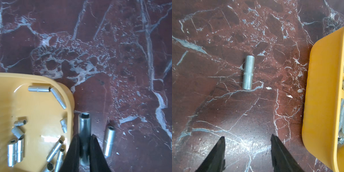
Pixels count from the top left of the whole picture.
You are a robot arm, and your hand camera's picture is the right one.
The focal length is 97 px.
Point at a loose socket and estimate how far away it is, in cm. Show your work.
Location: (248, 72)
Edges: (246, 89), (249, 55)
Span in the image = sqrt((249 - 246)^2 + (89 - 55)^2) = 34 px
True span: about 4.8 cm
Depth = focal length * true span / span in the image = 97 * 4.8 / 34 = 13.7 cm
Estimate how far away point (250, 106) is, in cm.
15.7
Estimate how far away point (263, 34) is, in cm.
16.7
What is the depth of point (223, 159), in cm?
8.7
